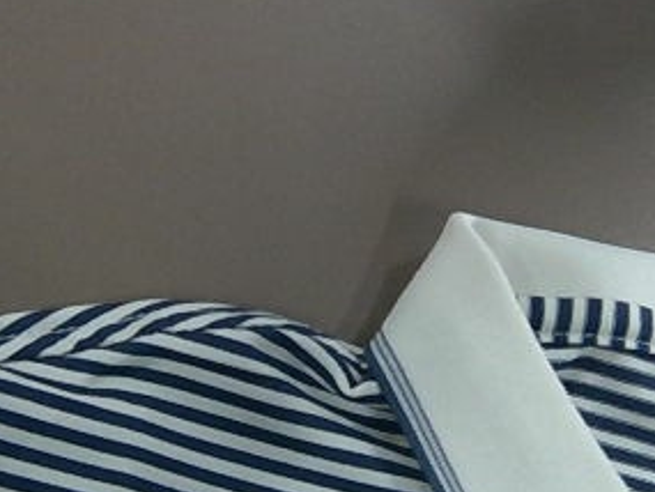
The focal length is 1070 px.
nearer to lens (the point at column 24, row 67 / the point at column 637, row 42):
the point at column 24, row 67
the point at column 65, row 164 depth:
0.256 m
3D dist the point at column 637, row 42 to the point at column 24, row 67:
0.172 m
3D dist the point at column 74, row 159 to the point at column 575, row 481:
0.139 m
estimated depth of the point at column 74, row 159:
0.257 m
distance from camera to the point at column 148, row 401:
0.232 m
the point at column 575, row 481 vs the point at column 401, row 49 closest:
the point at column 575, row 481
